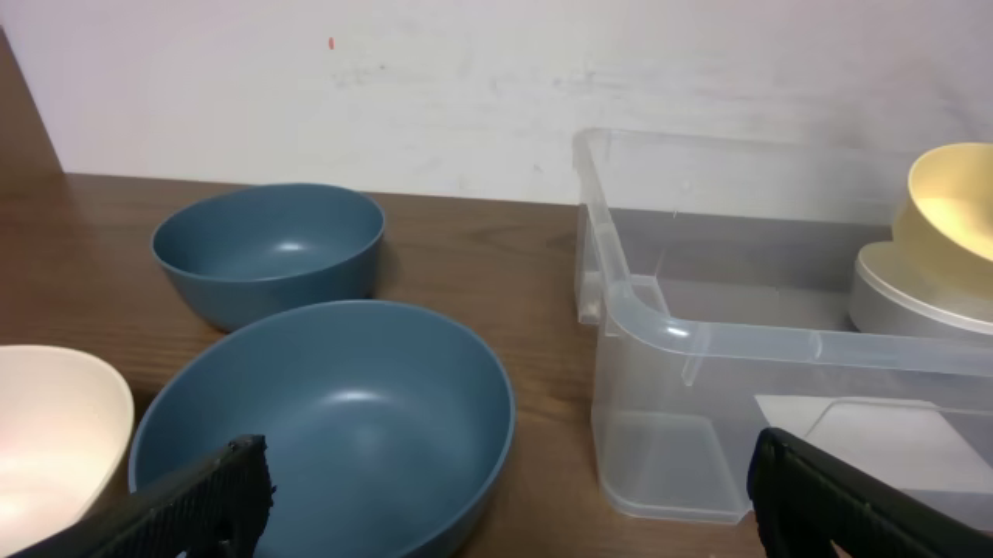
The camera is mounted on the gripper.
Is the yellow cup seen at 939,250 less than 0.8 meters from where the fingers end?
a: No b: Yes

b

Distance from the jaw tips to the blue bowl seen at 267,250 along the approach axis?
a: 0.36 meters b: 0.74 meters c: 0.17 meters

a

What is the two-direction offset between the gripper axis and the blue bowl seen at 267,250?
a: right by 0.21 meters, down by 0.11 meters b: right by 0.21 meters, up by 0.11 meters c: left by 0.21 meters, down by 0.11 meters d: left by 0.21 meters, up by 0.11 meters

c

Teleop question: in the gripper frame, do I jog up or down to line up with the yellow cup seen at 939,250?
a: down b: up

a

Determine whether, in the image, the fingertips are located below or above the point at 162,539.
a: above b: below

a

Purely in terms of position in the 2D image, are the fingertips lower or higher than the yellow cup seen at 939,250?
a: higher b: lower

b

